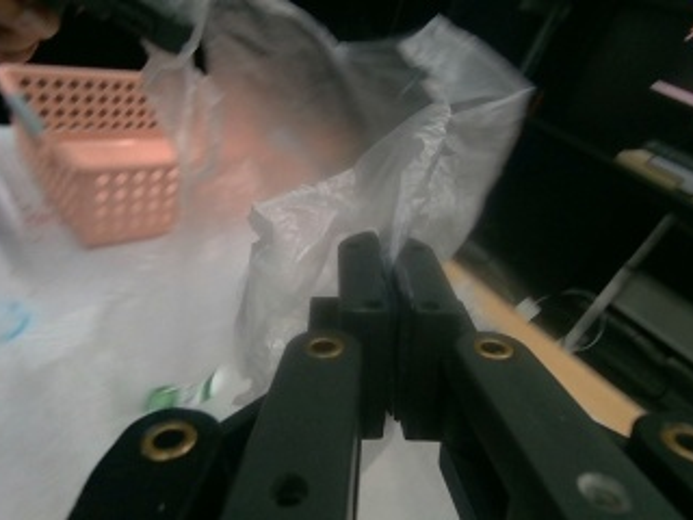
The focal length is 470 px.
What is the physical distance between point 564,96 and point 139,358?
6.291ft

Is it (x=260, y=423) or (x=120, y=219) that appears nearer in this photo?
(x=260, y=423)

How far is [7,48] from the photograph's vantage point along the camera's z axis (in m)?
0.25

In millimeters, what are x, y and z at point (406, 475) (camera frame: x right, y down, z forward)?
(40, 146, 318)

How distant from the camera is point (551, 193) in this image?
73.32 inches

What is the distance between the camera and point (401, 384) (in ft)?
0.27

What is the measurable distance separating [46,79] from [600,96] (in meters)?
1.76

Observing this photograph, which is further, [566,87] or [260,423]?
[566,87]

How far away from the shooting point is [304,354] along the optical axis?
0.07 metres

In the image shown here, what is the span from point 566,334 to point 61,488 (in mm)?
1762

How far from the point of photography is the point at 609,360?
5.746 ft

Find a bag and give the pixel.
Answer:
(373, 172)

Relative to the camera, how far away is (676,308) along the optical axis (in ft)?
4.91

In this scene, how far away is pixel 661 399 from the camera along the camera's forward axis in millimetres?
1658

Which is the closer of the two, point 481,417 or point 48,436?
point 481,417

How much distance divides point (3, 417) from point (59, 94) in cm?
36.7

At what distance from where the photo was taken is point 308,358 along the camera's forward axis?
0.228 feet

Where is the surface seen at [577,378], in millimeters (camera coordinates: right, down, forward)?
(236, 121, 482)
